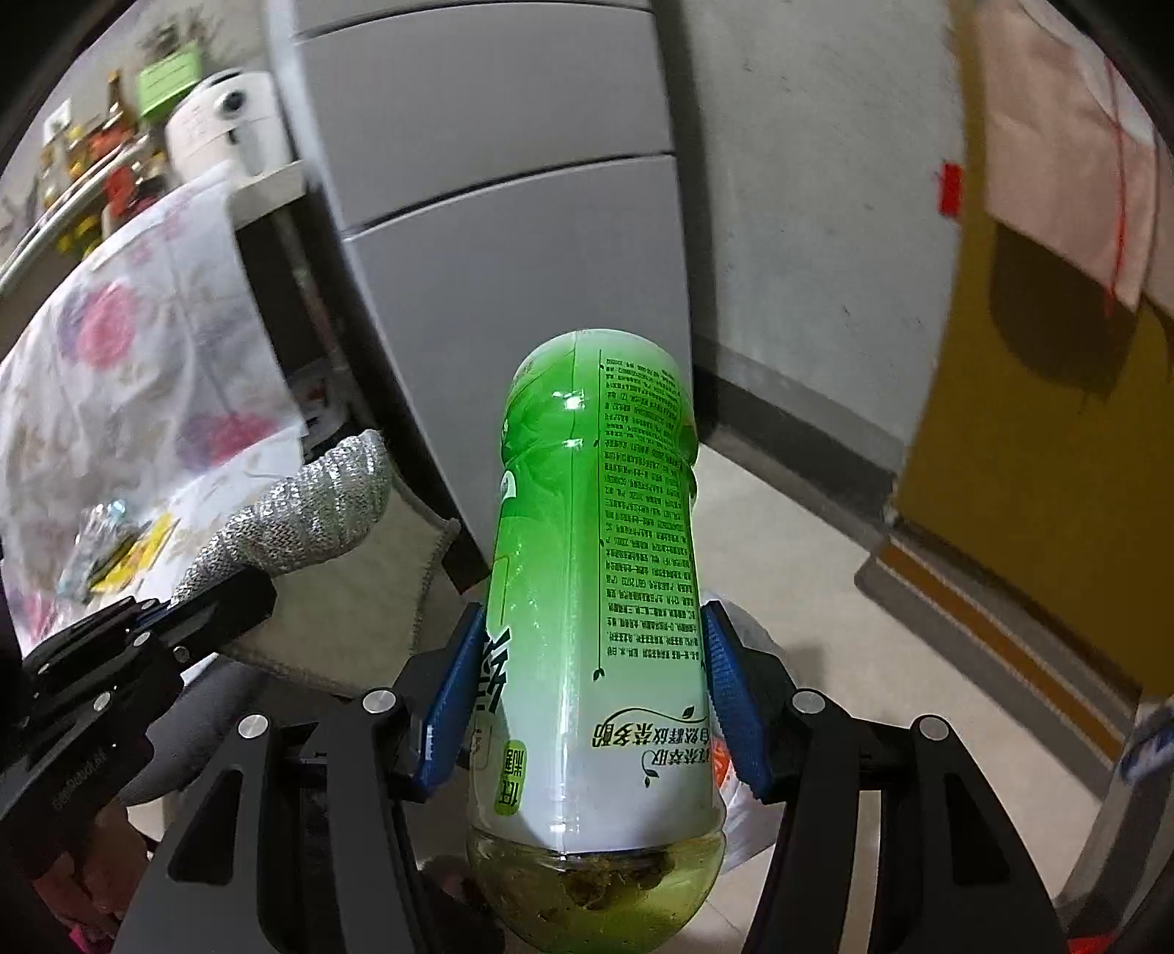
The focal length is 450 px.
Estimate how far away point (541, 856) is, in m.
0.069
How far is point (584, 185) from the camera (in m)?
0.496
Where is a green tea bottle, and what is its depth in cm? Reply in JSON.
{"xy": [602, 588], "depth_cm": 10.0}
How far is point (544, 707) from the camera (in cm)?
8.6
